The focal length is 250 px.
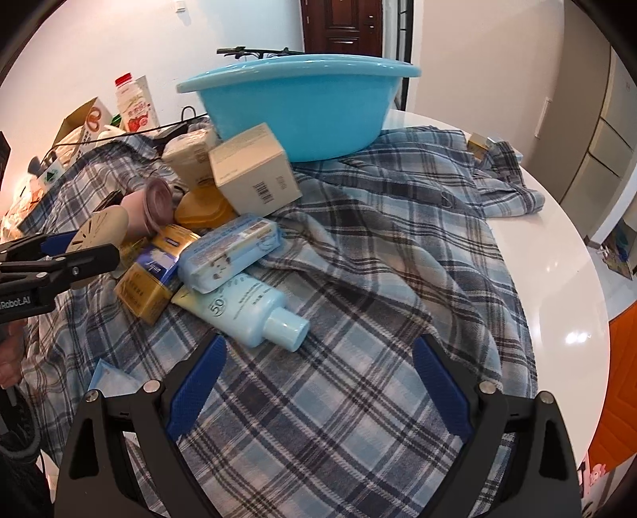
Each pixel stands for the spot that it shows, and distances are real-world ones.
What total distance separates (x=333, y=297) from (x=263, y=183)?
103 millimetres

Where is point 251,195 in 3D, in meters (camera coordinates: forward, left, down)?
(0.188, 0.054, -0.058)

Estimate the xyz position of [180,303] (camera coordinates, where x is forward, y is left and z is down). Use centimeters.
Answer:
(16.7, 10.6, 2.8)

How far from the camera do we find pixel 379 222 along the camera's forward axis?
0.19m

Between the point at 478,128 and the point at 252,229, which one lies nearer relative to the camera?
the point at 252,229

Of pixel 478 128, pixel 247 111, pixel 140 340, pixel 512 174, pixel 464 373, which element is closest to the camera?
pixel 464 373

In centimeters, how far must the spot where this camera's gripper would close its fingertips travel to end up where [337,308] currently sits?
4.3

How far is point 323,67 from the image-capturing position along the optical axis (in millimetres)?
135

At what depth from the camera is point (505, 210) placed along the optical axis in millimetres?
213

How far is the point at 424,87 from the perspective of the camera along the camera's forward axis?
3.391 feet

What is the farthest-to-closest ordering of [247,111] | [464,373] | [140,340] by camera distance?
[247,111] → [140,340] → [464,373]

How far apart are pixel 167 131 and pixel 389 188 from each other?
15.62 inches

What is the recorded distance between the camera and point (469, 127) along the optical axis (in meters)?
1.15

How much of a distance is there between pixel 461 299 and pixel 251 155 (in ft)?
0.60

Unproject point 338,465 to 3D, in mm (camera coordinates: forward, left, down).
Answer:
(108, -12, 115)

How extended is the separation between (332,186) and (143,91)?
51.2cm

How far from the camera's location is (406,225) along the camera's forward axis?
20.8 centimetres

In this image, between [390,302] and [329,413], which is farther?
[390,302]

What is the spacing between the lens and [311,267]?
0.17 meters

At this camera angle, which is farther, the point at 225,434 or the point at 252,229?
the point at 252,229

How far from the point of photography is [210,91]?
0.17 meters

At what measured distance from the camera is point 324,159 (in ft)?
0.85

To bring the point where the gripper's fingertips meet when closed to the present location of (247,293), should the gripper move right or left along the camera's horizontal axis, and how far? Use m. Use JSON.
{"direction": "left", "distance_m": 0.047}

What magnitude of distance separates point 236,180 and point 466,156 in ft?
0.93

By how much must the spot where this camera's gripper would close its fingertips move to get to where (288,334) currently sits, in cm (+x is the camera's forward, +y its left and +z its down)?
(1.1, 1.8, 0.3)

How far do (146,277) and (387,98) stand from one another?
0.945ft

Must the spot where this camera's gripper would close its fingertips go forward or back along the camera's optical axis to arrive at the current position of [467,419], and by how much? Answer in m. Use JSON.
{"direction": "back", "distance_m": 0.073}
